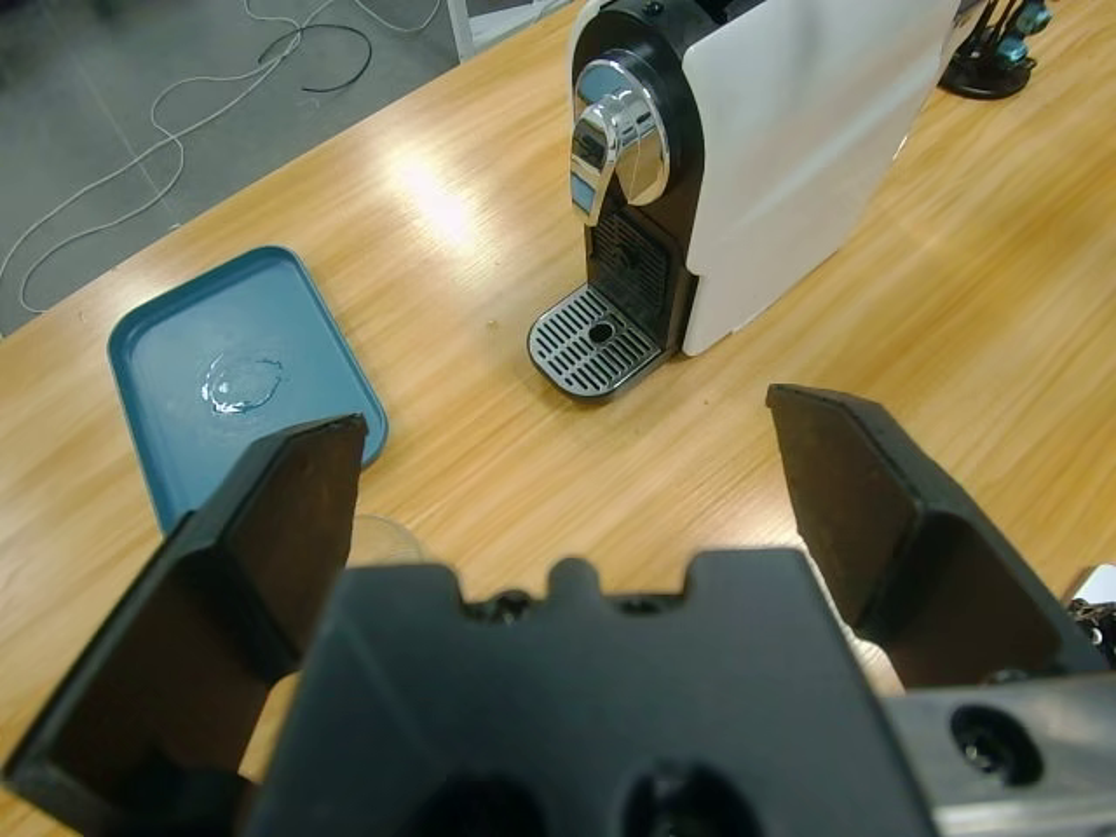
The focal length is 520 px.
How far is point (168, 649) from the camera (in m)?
0.07
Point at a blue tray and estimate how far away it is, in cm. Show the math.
Position in the image: (238, 356)
Endpoints: (127, 418), (346, 345)
Apparent size = √((346 − 127)² + (418 − 345)²) = 231 px
Real size ≈ 17.4 cm
Depth = focal length × real size ÷ apparent size = 520 × 17.4 ÷ 231 = 39.2 cm
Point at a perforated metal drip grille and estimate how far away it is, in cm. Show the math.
Position in the image: (590, 349)
Endpoints: (554, 382), (622, 314)
Apparent size = √((622 − 554)² + (382 − 314)²) = 96 px
Real size ≈ 7.4 cm
Depth = focal length × real size ÷ apparent size = 520 × 7.4 ÷ 96 = 40.1 cm
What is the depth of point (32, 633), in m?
0.34
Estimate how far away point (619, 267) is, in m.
0.34
